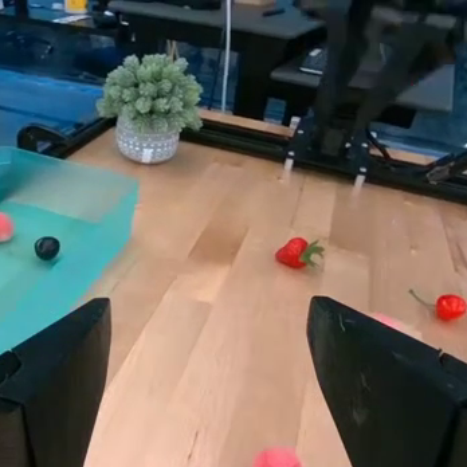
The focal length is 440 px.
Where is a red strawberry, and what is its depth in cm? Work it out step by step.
Pixel: (295, 254)
Endpoints: (277, 252), (322, 252)
Size in pixels = 322 − 277 = 45 px
Physical size ≈ 4.8 cm
Distance = focal length × physical size / size in pixels = 440 × 4.8 / 45 = 46.9 cm
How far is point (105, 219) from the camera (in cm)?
40.0
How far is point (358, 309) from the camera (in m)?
0.424
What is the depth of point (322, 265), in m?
0.479
